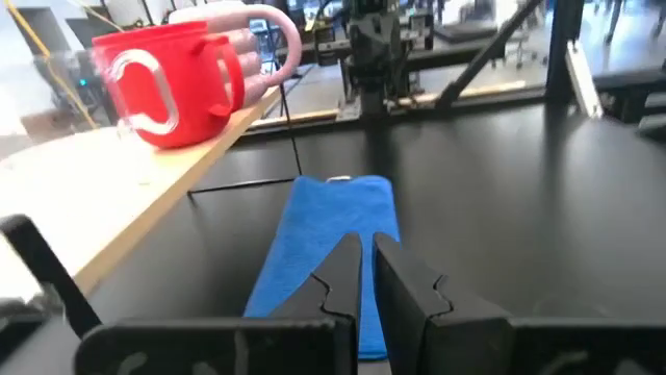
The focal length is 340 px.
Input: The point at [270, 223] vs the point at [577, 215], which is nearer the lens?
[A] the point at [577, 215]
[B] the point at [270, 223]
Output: A
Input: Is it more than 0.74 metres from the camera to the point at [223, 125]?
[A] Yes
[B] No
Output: B
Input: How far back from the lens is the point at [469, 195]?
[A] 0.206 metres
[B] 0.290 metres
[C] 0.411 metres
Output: C
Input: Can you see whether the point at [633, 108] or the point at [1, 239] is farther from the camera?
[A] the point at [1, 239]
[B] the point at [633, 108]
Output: B
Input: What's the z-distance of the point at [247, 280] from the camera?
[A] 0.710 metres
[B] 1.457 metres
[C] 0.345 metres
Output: C
